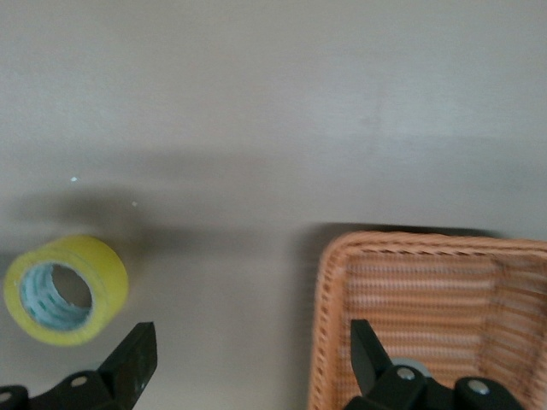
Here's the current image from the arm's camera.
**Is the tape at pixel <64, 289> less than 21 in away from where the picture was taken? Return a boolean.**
true

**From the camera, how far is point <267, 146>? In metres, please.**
Looks like 0.347 m.

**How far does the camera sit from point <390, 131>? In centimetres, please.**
The camera is 34.3 cm from point <390, 131>.

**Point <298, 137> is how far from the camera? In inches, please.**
Depth: 13.6 in.

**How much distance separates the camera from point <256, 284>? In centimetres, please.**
37.6 cm.

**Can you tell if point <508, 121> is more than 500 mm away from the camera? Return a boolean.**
false

